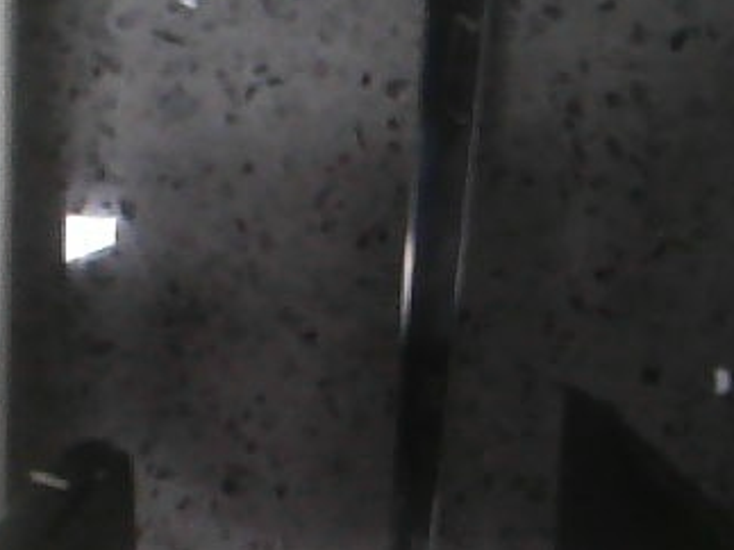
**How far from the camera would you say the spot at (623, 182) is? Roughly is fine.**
roughly 14 cm

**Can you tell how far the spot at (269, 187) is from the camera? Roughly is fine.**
roughly 14 cm

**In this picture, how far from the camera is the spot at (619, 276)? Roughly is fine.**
roughly 14 cm

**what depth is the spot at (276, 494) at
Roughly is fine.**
roughly 15 cm

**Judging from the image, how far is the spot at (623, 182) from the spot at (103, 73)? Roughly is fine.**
roughly 6 cm

